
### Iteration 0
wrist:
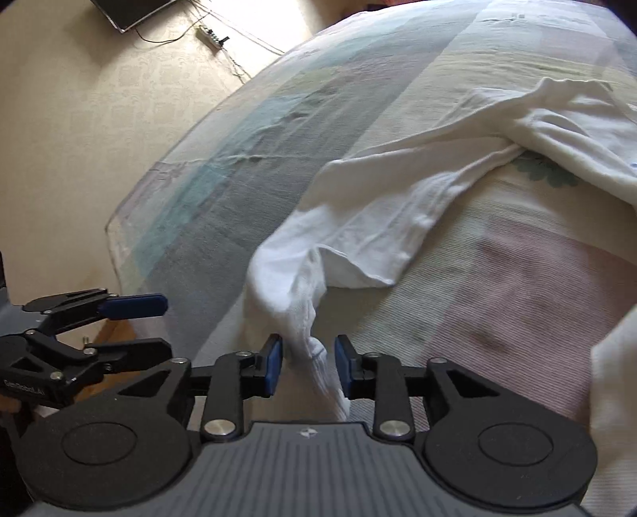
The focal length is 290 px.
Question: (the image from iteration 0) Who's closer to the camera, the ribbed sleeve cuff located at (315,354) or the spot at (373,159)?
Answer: the ribbed sleeve cuff located at (315,354)

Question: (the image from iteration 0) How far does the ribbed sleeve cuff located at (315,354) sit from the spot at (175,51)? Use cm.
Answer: 185 cm


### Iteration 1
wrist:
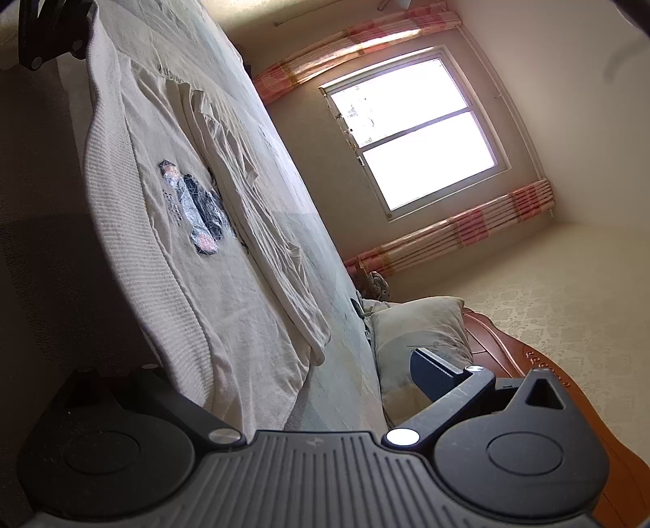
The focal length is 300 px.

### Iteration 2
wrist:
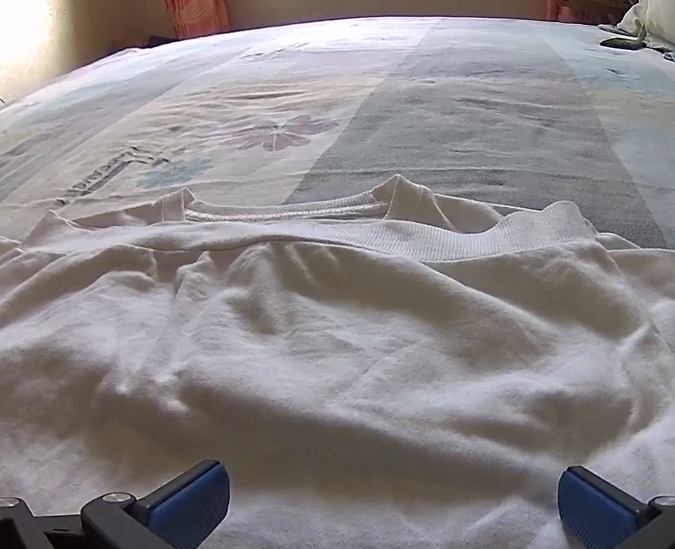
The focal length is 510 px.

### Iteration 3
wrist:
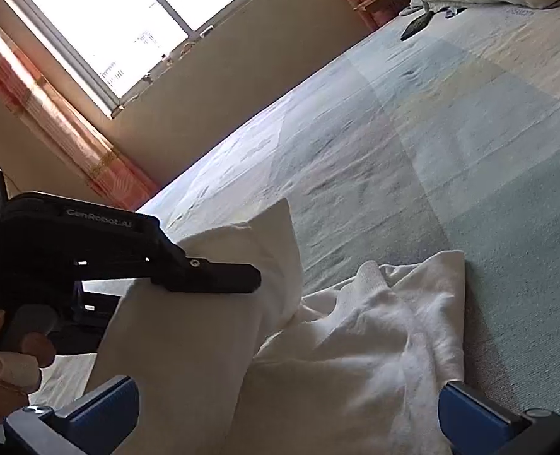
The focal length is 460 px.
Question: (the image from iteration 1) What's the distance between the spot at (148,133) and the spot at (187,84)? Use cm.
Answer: 17 cm

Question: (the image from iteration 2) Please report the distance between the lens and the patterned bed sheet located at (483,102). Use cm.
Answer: 50 cm

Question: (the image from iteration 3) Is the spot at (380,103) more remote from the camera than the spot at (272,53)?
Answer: no

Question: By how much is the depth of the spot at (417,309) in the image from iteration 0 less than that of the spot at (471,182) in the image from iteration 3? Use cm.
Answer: 21 cm

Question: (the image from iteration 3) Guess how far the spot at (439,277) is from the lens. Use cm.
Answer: 31 cm

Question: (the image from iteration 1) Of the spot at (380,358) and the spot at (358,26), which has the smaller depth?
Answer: the spot at (380,358)

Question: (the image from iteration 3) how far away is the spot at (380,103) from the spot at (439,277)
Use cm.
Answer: 50 cm

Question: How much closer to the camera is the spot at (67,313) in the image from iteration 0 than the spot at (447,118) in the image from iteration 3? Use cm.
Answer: 37 cm

